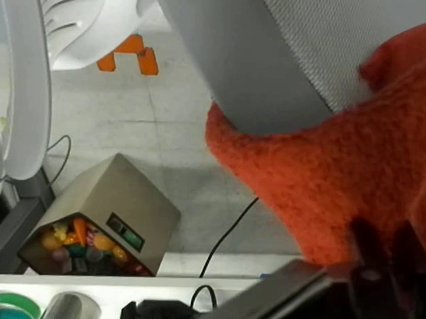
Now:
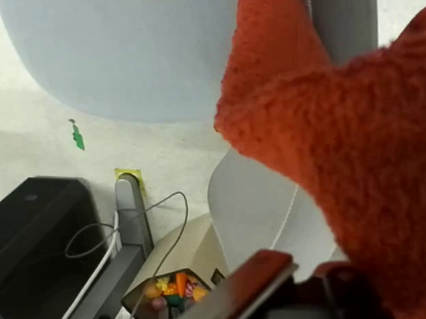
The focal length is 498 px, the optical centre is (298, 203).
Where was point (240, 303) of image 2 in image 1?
on the gripper
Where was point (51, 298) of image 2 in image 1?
out of view
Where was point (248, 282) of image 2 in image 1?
on the gripper
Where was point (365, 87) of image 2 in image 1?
moved
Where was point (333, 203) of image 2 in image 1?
moved
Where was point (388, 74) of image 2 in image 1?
moved
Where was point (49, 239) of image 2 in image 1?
out of view
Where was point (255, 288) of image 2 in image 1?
on the gripper
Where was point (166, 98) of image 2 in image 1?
out of view
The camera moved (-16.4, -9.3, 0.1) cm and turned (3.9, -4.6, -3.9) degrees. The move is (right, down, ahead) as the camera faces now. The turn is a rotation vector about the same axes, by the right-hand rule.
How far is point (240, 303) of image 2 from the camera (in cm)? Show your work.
In image 1: it moves with the camera, so can't triangulate
Estimated depth: about 11.3 cm
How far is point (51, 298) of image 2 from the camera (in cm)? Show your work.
In image 1: out of view, so can't triangulate
Estimated depth: about 135.2 cm
